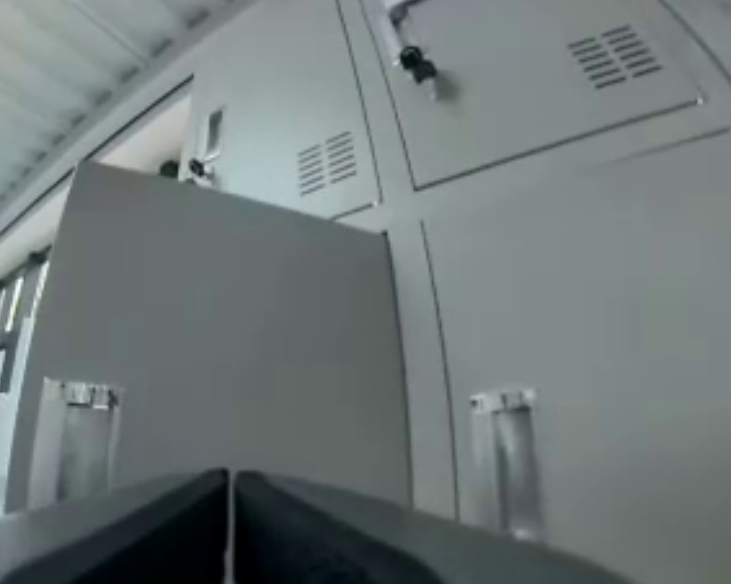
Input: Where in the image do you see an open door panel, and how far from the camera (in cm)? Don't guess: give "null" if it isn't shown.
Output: (223, 342), 22.1 cm
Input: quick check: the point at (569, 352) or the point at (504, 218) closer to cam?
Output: the point at (569, 352)
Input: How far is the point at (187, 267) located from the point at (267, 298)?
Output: 5.7 cm
